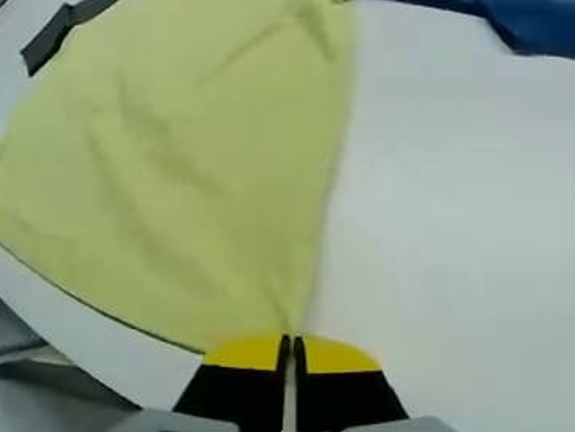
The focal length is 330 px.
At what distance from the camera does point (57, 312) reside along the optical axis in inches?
6.76

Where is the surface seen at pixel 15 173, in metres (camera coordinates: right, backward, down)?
(-0.249, -0.229, -0.031)

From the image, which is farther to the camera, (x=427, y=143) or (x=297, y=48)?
(x=297, y=48)

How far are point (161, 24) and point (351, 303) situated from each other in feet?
0.88

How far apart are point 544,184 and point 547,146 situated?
2.3cm

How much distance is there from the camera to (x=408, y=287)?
0.13 meters

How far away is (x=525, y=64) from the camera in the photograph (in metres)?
0.15

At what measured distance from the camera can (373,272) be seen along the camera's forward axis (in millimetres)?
137

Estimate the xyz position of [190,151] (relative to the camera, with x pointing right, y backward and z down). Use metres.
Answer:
(-0.054, -0.178, -0.035)

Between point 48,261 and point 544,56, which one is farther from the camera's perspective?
point 48,261

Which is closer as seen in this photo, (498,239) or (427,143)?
(498,239)

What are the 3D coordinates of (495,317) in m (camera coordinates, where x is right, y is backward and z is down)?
(0.086, -0.115, 0.044)

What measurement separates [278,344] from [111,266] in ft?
0.38

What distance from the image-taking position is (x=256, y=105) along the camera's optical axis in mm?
178

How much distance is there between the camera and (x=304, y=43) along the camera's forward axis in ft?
0.62

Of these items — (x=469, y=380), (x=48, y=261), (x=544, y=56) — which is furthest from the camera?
(x=48, y=261)

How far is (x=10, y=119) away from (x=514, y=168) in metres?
0.47

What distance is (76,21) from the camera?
319mm

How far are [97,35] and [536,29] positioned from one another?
15.87 inches

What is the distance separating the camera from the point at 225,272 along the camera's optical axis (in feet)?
0.49

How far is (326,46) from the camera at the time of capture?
0.594ft

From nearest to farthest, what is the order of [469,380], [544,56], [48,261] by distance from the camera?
[469,380] < [544,56] < [48,261]

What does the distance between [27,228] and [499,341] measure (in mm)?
301
